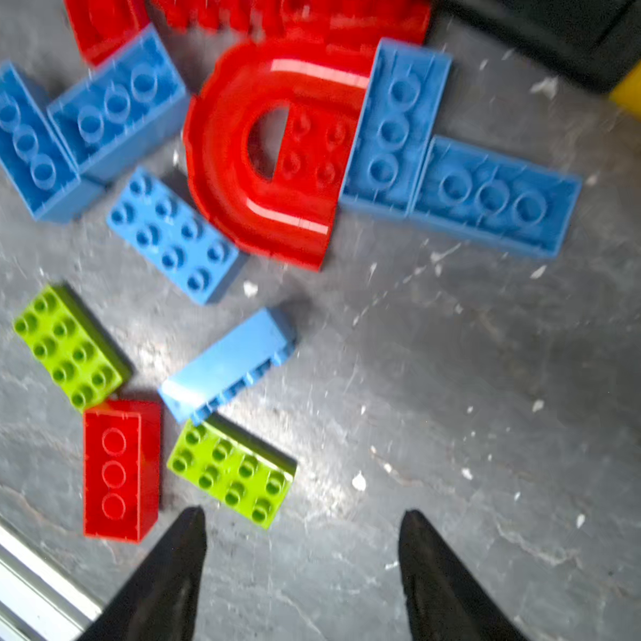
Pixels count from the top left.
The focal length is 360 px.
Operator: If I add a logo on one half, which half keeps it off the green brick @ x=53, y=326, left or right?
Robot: right
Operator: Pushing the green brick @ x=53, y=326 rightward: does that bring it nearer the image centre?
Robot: yes
